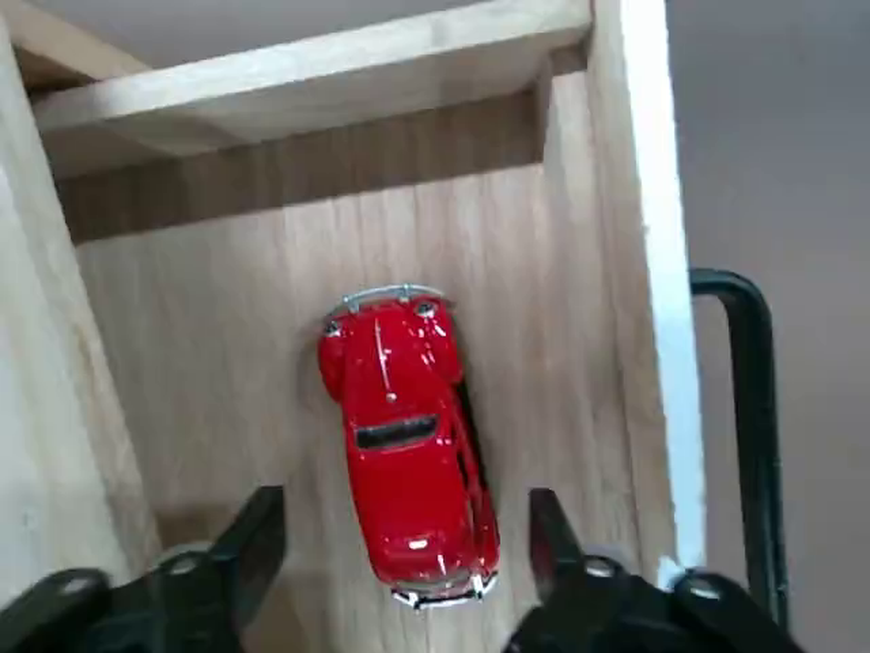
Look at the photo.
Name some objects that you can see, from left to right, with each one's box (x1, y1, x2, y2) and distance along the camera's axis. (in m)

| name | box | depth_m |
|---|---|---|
| wooden drawer | [0, 0, 703, 650] | 0.192 |
| red toy car | [318, 284, 499, 608] | 0.174 |

